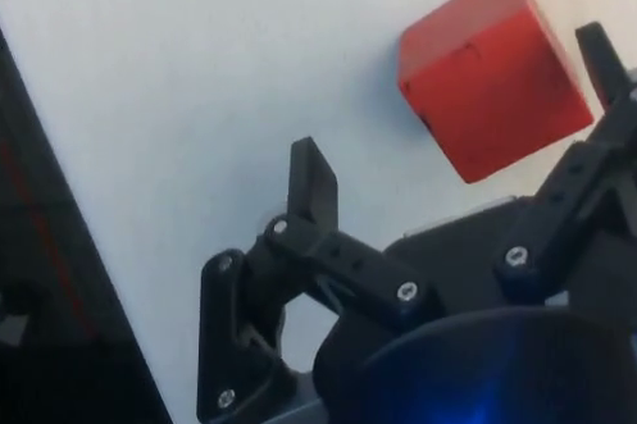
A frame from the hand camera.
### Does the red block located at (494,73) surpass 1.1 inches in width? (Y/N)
Y

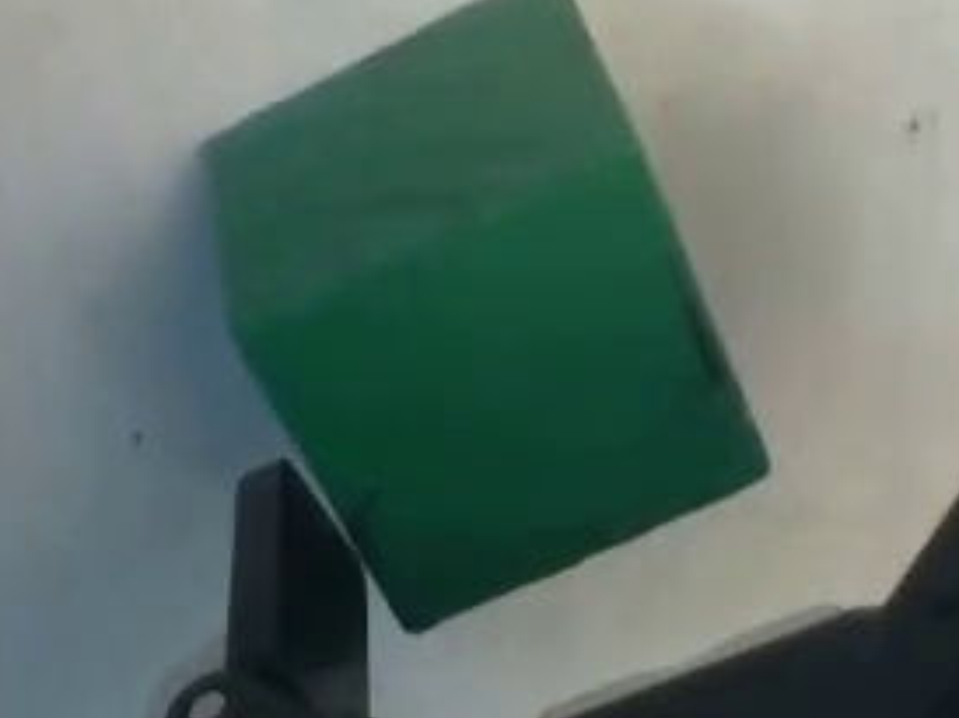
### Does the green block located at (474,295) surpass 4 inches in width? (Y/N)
N

